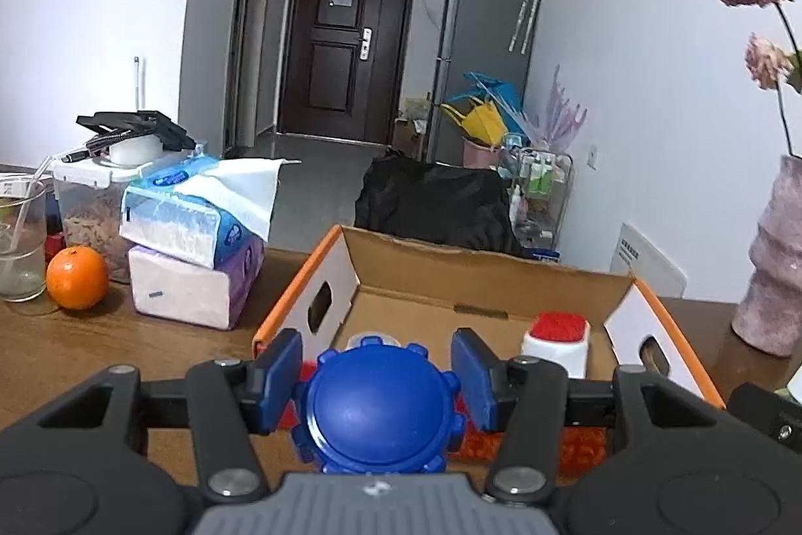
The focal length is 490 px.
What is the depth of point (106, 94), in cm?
247.5
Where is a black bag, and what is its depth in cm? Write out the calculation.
Position in the image: (459, 207)
Opposite edges: (362, 189), (508, 214)
Apparent size = sqrt((508 - 362)^2 + (214 - 189)^2) = 148 px
Actual size ≈ 47.6 cm
Depth = focal length * actual size / apparent size = 490 * 47.6 / 148 = 157.6 cm
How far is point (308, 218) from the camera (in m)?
2.787
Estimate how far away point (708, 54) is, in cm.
102.3
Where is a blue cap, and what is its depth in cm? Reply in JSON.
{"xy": [375, 407], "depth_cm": 12.3}
